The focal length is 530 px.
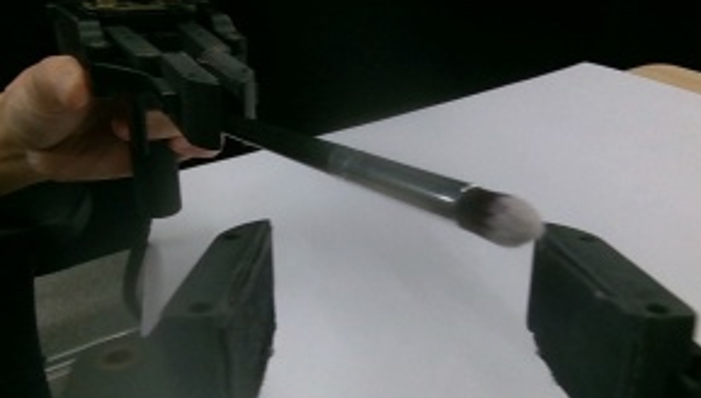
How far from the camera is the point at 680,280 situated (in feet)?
0.914

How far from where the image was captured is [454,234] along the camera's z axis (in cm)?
35.2

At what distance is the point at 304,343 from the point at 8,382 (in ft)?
0.927

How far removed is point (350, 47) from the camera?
41.57 inches

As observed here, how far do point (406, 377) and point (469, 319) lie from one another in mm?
51

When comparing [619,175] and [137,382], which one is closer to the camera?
[137,382]

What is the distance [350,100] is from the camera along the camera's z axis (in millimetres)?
1098

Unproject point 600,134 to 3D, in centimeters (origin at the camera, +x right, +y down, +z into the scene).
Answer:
(20.9, -5.3, 44.0)

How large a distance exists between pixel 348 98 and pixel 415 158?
0.662m

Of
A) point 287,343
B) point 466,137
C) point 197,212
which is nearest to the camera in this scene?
point 287,343

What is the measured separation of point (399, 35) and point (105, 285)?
110.9 cm

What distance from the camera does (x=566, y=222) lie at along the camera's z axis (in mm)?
343

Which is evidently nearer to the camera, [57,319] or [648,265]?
[648,265]

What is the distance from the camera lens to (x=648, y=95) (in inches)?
19.47

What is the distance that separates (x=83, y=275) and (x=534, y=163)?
1.551m

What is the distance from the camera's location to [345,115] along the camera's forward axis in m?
1.108

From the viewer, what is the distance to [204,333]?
76 millimetres

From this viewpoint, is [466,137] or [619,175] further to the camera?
[466,137]

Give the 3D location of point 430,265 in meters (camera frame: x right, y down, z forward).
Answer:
(0.050, 0.042, 0.327)

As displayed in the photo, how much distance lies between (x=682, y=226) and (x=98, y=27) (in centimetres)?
33.0

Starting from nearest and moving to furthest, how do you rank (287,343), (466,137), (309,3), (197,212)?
(287,343)
(197,212)
(466,137)
(309,3)

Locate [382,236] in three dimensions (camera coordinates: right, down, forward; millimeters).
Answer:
(22, 26, 365)

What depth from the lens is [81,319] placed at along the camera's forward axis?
140.9 centimetres
